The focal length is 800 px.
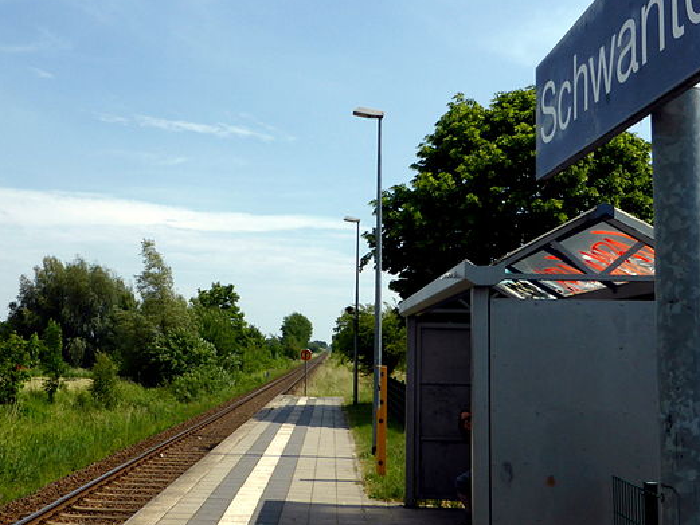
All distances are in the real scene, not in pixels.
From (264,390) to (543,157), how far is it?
1734 inches

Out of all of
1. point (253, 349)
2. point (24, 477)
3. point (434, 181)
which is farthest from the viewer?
point (253, 349)

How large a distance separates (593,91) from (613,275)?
11.8 feet

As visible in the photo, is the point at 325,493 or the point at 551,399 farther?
the point at 325,493

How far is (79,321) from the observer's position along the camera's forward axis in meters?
64.1

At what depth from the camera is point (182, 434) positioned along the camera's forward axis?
20.6 metres

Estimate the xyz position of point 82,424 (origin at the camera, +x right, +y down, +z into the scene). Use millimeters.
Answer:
(-7586, 4614, 22307)

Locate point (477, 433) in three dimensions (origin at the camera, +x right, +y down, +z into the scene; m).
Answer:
(0.96, 1.29, 6.18)

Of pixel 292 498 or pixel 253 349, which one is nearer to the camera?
pixel 292 498

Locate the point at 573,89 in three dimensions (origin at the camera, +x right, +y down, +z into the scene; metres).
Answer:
(0.92, -0.72, 3.37)

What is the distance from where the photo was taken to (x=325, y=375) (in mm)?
76010

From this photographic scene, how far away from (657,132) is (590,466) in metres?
3.92

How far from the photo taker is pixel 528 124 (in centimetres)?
2263

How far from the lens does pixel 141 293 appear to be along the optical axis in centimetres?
5186

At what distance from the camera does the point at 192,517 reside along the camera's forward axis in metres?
10.4

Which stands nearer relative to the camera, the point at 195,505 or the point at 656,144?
the point at 656,144

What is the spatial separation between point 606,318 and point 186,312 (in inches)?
1764

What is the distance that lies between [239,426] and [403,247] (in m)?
7.31

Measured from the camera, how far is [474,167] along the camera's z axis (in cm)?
2175

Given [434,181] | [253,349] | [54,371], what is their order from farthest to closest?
[253,349], [54,371], [434,181]

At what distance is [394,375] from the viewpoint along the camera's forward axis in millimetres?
36430

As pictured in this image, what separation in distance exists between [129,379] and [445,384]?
34345 millimetres

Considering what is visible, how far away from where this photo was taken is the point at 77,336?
209 feet
